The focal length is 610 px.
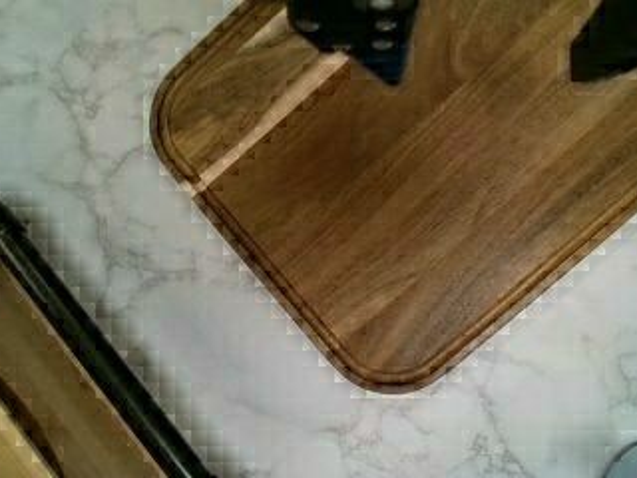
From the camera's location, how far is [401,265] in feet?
1.473

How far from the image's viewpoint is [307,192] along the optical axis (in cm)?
46.6

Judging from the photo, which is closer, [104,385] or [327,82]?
[104,385]

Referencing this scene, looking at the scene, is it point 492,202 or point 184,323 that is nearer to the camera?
point 492,202

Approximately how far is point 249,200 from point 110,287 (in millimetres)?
134

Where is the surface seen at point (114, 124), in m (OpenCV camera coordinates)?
(-0.164, -0.093, 0.511)

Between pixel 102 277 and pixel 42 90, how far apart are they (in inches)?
6.45

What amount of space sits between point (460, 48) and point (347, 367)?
251 mm

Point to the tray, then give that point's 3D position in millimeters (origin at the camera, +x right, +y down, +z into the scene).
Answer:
(434, 230), at (86, -7, 446)

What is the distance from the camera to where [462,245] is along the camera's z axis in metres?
0.442

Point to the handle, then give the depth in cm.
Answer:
(64,319), 41.0 cm

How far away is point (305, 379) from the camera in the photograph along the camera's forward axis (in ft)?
1.539

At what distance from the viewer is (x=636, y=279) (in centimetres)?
42.8

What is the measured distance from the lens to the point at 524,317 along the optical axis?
1.448 feet

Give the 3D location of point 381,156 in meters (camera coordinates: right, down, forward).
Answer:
(0.047, -0.062, 0.457)

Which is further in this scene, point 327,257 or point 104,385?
point 327,257

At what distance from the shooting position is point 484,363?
445mm

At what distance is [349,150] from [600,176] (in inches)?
7.23

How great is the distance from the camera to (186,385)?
48.7cm
